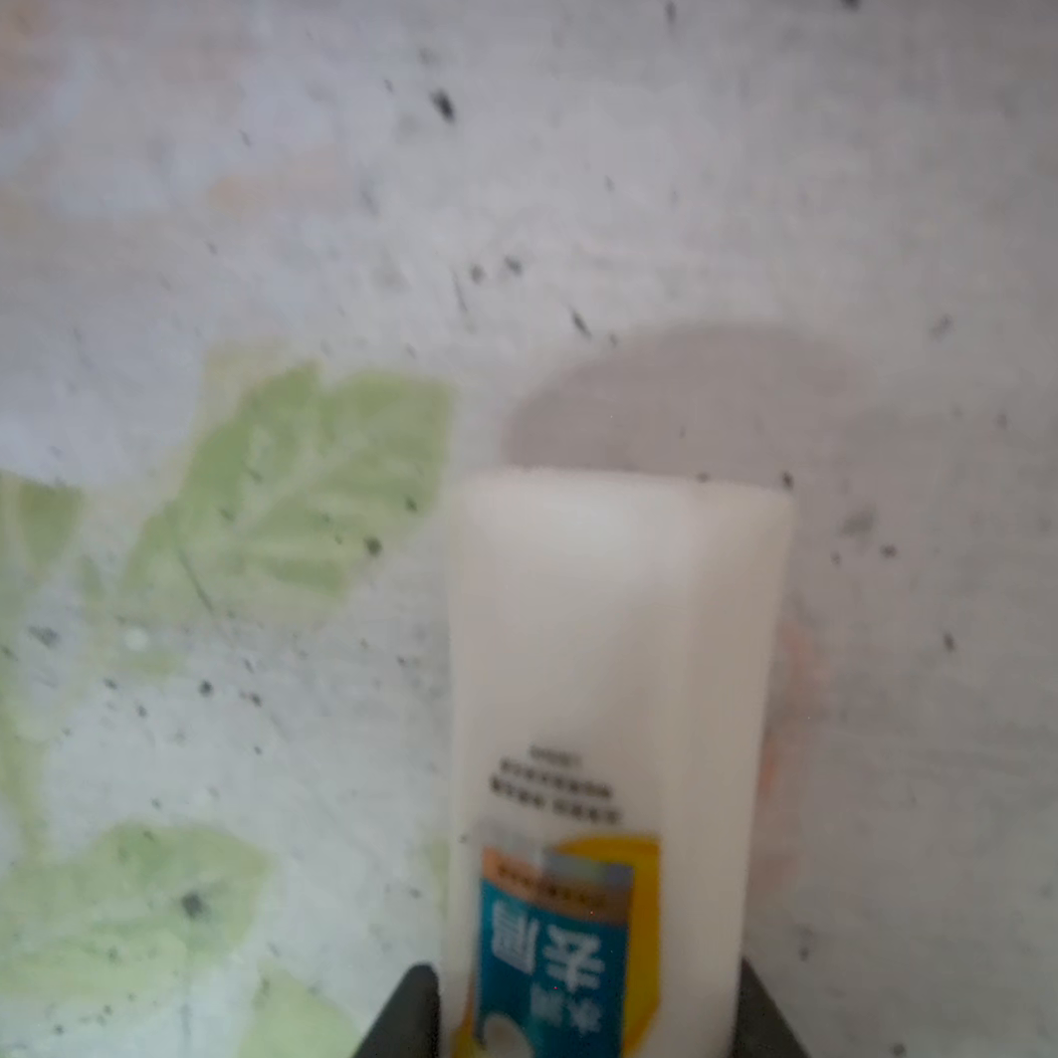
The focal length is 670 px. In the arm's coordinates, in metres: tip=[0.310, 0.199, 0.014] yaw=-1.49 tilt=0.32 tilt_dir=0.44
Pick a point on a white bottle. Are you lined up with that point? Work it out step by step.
White bottle: pixel (554, 976)
Going straight down, the gripper lands at: (577, 990)
Error right in the image ≈ -0.001 m
Error up in the image ≈ 0.017 m
Image right, in the arm's axes = (cos(yaw), sin(yaw)) = (cos(-1.49), sin(-1.49)) = (0.081, -0.997)
Image up, in the arm's axes = (-sin(yaw), cos(yaw)) = (0.997, 0.081)
Move = error right × image right + error up × image up = -0.001 × (0.081, -0.997) + 0.017 × (0.997, 0.081) = (0.017, 0.002) m
New position = tip + move = (0.310, 0.199) + (0.017, 0.002) = (0.327, 0.201) m
Distance to move = √(0.017² + 0.002²) = 0.017 m
Lined up (within 0.02 m)? 0.017 < 0.02, so yes
